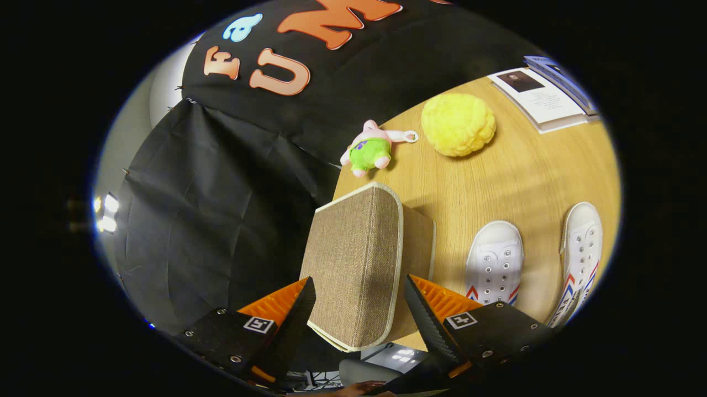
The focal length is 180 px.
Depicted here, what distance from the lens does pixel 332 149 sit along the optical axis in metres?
1.16

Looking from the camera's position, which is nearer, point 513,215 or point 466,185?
point 513,215

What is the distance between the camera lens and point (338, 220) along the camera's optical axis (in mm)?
305

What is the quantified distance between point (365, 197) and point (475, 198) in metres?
0.23

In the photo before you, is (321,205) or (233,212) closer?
(233,212)

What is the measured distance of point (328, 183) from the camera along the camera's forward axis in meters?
1.24

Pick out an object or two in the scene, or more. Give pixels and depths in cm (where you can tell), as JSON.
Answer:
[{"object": "yellow fluffy ball", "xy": [458, 124], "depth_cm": 27.2}, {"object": "small plush toy", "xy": [369, 149], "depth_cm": 51.7}, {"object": "box", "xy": [356, 259], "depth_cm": 23.0}, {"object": "table", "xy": [525, 176]}]

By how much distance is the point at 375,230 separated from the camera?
8.98 inches

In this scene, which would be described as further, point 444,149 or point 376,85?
point 376,85

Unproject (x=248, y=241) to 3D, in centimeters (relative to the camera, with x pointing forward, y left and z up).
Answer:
(82.9, 58.7, -21.8)

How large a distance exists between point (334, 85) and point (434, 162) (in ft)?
2.07

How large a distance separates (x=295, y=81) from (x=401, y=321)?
3.456 ft

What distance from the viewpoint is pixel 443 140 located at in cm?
31.5

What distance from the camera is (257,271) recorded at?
804 millimetres

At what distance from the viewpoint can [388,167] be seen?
1.853 feet

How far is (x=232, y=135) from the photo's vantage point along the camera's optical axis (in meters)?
0.89

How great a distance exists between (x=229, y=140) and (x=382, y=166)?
1.02m

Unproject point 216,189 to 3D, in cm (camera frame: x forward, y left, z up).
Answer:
(77.9, 79.1, 10.5)
